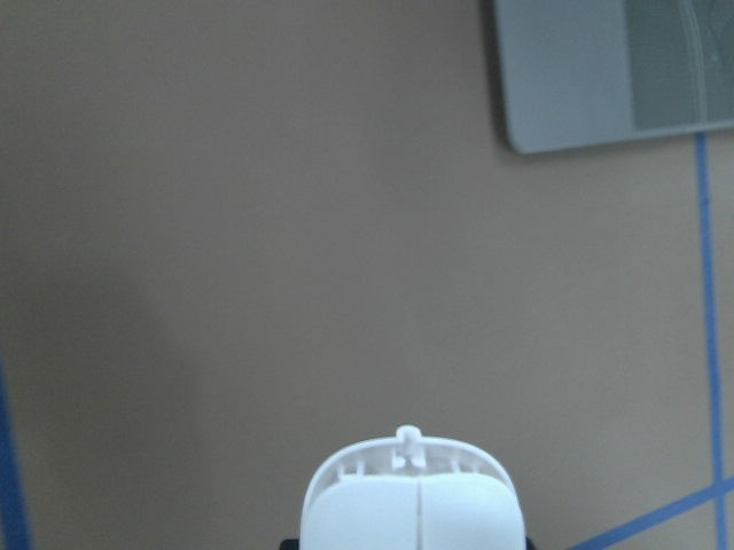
est. distance the surface at x=548, y=197 to the surface at x=716, y=369:
0.183 meters
camera proximity the surface at x=616, y=533 vs the surface at x=145, y=56:
The surface at x=145, y=56
depth to the surface at x=223, y=207:
0.246 meters
depth reading for the surface at x=553, y=233:
0.311 meters
the surface at x=258, y=99 depth estimate:
0.249 meters
the surface at x=716, y=369 or the surface at x=548, y=197 nearer camera:
The surface at x=548, y=197
